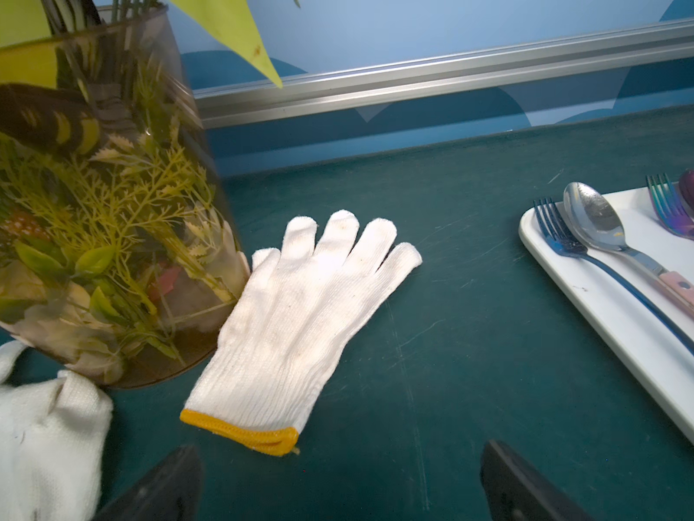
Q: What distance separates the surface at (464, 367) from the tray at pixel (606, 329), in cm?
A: 10 cm
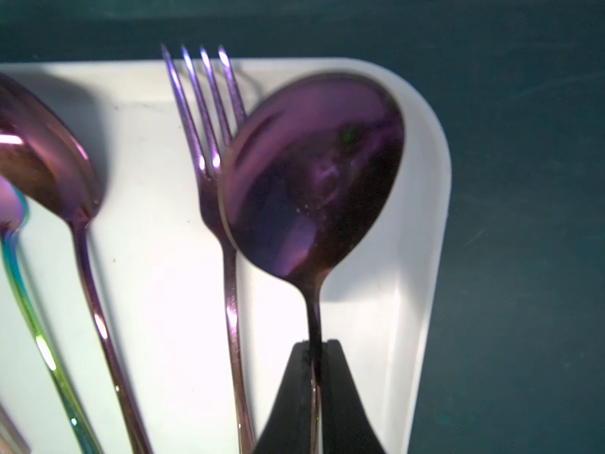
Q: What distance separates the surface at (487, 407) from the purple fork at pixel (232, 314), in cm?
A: 13 cm
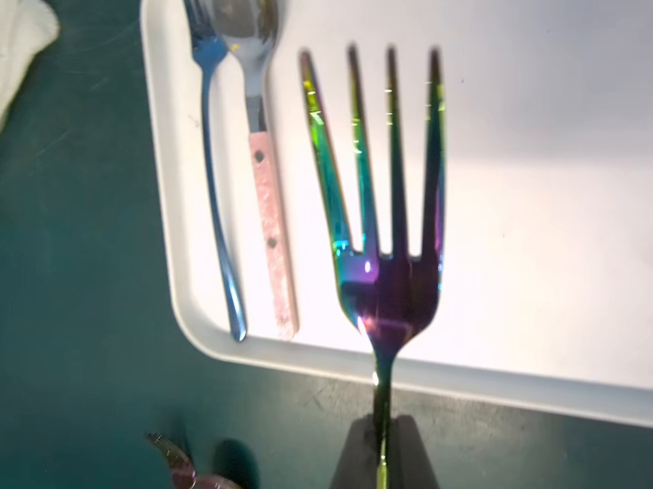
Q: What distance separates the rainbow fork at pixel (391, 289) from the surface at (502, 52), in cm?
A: 13 cm
